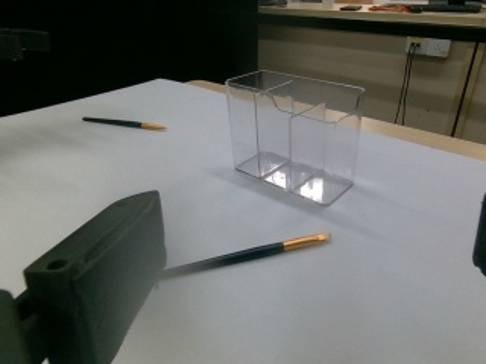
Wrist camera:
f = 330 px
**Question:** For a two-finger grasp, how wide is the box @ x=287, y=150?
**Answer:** Something like 13.3cm.

